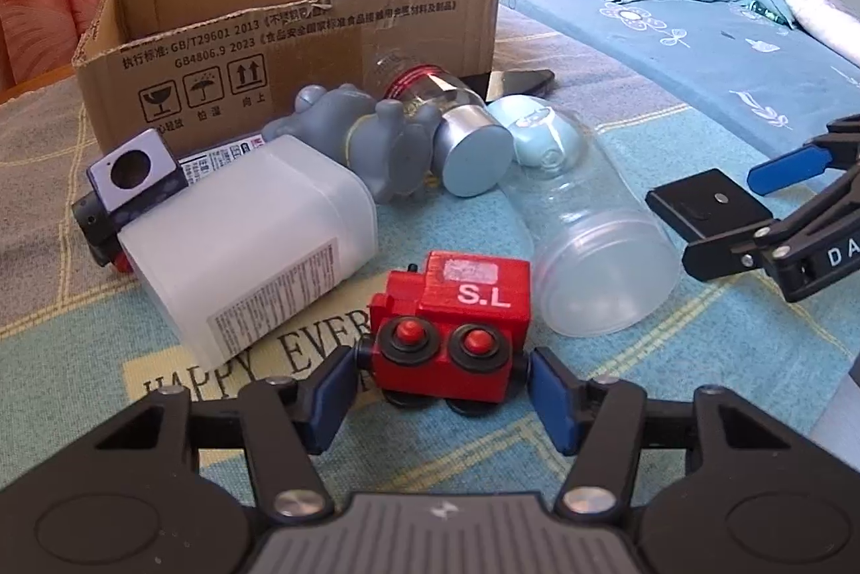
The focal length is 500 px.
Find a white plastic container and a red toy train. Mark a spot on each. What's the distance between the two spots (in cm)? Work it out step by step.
White plastic container: at (245, 247), depth ≈ 15.2 cm
Red toy train: at (451, 322), depth ≈ 14.4 cm
Offset across the image ≈ 7.0 cm
Depth offset = 15.2 - 14.4 = 0.8 cm
Total distance = √(offset across the image² + depth offset²) = √(7.0² + 0.8²) = 7.0 cm
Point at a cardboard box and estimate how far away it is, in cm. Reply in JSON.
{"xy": [201, 53], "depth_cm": 21.0}
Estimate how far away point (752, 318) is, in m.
0.188
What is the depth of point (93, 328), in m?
0.165
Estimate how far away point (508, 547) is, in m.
0.052
